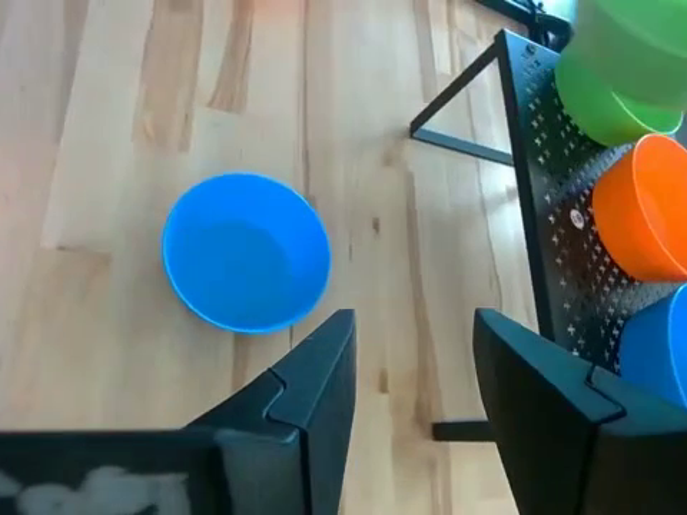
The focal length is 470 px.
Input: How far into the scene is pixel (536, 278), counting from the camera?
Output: Roughly 31.1cm.
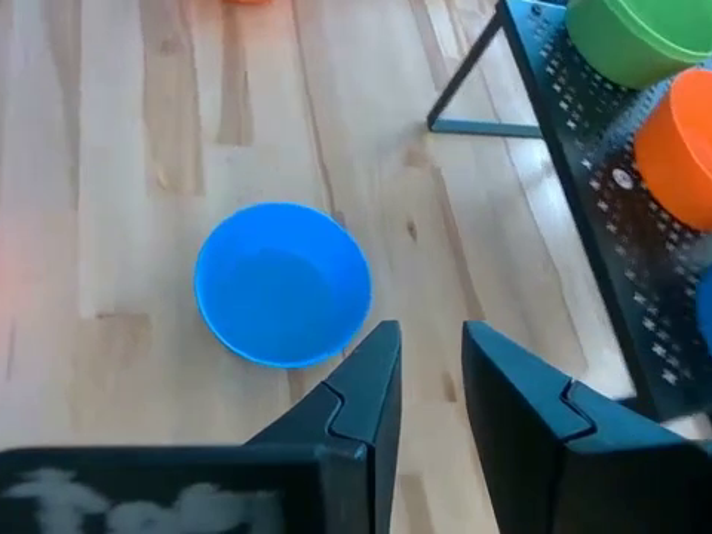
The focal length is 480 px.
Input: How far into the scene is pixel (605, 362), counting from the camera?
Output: Roughly 44.4cm.
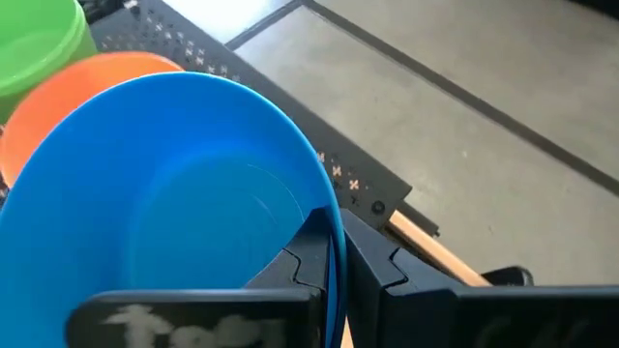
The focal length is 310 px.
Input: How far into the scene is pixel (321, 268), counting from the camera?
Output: Roughly 6.6cm.
